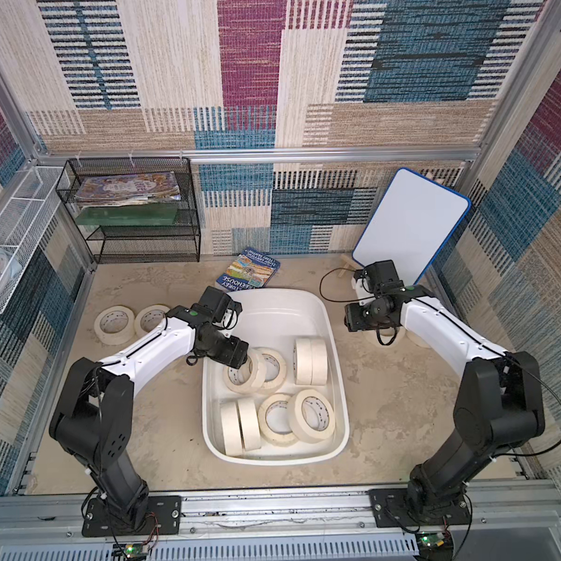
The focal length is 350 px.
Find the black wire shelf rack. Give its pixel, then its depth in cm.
(160, 224), 95.5 cm
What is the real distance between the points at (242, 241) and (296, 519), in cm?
82.4
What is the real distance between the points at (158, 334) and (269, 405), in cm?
40.4
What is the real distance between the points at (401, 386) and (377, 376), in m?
0.066
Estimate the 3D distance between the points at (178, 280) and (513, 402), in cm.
92.6
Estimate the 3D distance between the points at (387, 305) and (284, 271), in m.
0.554
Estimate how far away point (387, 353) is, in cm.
100.3
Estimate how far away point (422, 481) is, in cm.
66.4
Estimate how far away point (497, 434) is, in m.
0.472
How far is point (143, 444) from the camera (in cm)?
84.9
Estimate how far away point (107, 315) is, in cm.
105.4
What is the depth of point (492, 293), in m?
0.968
